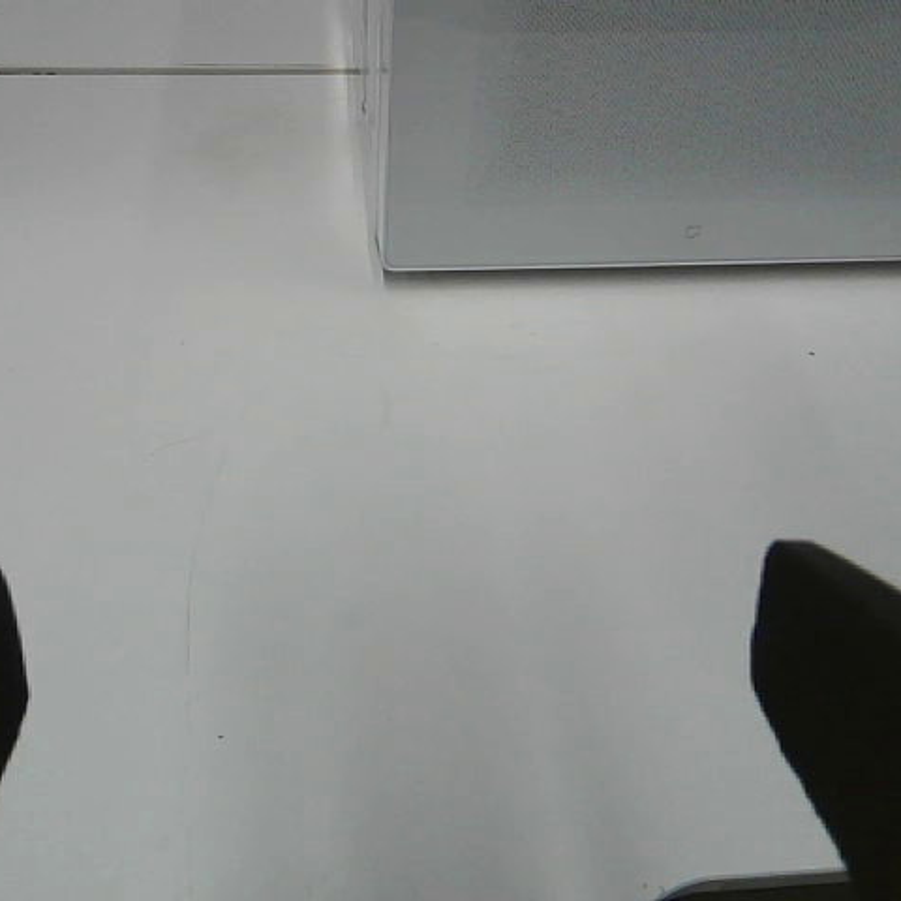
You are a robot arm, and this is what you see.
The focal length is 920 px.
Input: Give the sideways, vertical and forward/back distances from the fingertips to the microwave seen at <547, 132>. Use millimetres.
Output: 86 mm to the right, then 36 mm up, then 396 mm forward
